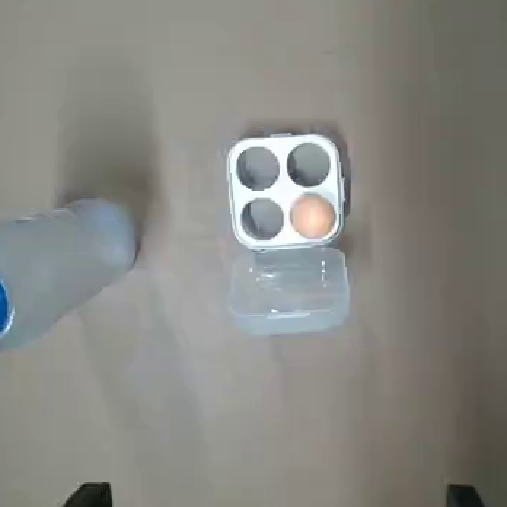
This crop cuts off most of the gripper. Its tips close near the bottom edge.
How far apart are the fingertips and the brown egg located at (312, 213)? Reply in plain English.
The brown egg located at (312, 213) is 0.377 metres away.

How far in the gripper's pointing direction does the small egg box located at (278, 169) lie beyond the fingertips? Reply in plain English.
Around 0.382 metres forward.

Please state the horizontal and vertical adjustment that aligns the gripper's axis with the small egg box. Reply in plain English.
0.029 metres left and 0.132 metres up, roughly.

